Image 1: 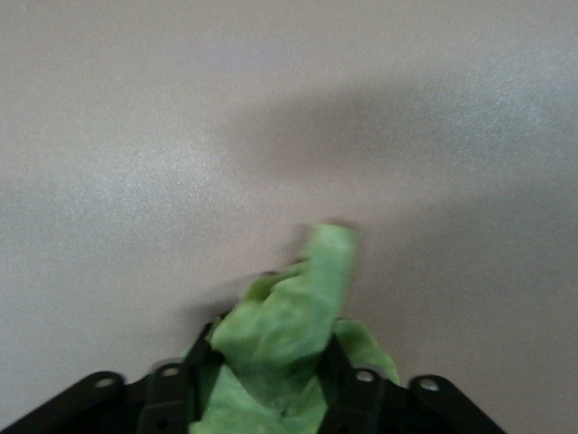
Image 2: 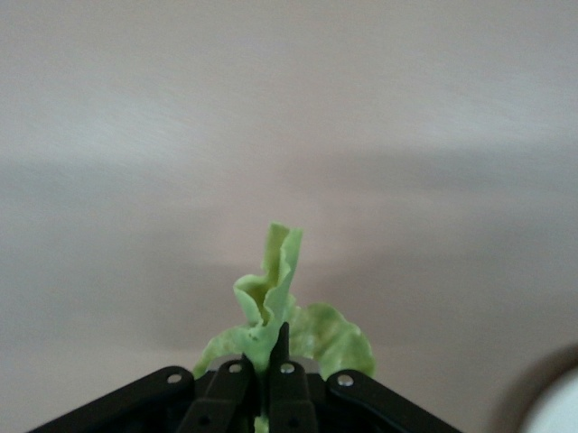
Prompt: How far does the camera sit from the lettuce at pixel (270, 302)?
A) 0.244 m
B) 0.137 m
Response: B) 0.137 m

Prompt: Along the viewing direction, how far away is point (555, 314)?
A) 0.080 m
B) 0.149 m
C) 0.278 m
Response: C) 0.278 m

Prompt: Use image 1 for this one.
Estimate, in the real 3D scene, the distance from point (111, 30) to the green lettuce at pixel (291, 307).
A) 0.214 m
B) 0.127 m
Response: B) 0.127 m

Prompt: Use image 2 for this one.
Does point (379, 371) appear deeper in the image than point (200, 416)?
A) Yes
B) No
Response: A) Yes

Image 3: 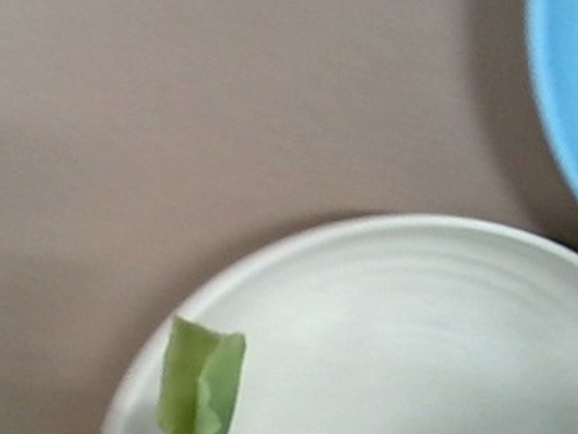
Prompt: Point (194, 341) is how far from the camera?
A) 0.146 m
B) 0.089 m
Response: A) 0.146 m

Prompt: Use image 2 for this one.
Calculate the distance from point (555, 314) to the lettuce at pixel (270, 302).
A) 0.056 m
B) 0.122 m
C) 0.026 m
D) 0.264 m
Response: D) 0.264 m

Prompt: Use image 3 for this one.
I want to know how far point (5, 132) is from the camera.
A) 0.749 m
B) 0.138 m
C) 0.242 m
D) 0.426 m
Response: C) 0.242 m

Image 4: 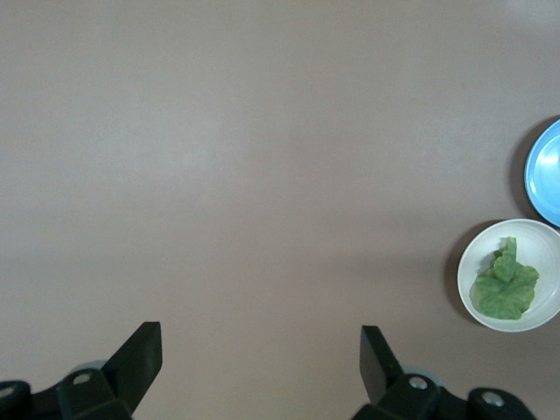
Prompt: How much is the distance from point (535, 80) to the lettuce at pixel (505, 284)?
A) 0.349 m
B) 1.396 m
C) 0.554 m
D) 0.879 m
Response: A) 0.349 m

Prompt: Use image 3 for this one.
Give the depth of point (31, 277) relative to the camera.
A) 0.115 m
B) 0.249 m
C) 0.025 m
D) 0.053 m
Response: B) 0.249 m

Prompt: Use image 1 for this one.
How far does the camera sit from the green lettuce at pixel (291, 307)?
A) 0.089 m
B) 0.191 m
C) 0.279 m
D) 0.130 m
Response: D) 0.130 m

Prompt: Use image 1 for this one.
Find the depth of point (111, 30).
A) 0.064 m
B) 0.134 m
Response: B) 0.134 m

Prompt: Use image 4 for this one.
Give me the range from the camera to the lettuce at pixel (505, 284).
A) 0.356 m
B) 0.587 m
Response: B) 0.587 m

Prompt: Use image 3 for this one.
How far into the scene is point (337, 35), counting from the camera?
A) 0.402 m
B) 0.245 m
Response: B) 0.245 m

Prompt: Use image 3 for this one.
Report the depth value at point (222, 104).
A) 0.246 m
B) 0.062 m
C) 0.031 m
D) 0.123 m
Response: A) 0.246 m

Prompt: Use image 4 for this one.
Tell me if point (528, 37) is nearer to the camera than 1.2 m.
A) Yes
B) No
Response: A) Yes

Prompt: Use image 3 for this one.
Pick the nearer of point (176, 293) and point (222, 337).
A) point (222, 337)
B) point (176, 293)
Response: A) point (222, 337)

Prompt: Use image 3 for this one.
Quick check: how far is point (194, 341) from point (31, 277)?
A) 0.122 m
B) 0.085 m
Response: A) 0.122 m

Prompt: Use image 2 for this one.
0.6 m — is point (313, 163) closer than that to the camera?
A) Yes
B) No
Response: A) Yes

